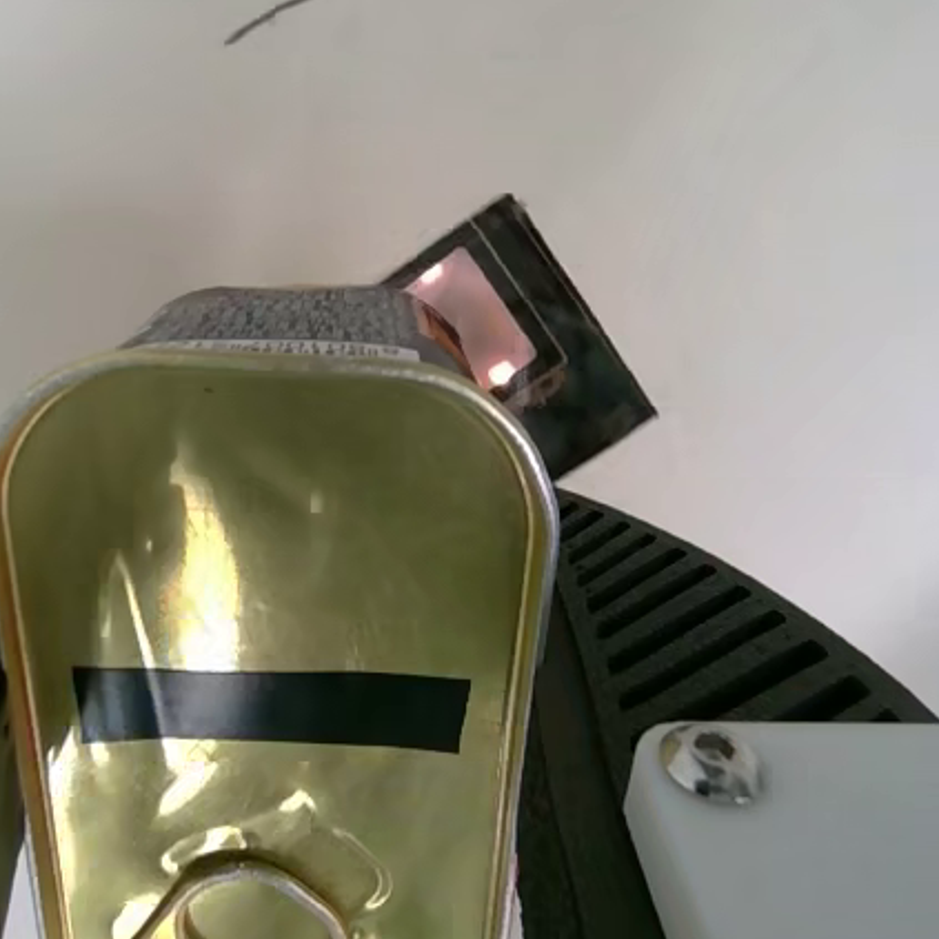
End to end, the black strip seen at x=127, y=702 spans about 4.3 cm.
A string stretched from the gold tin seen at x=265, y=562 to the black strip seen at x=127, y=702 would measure 2.3 cm.
